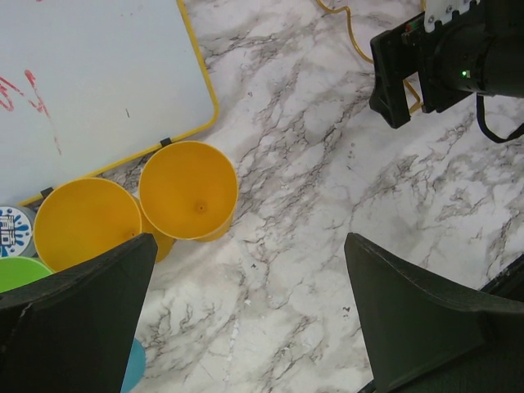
Packing a shelf left to right in the order shown in the photo, does the green cup at (19, 270) go in after or before the yellow cup at (188, 187)? before
Suppose a toss meant for the yellow cup at (188, 187) hit the green cup at (19, 270) instead. Did it go wide to the right or left of the target, as seen by the camera? left
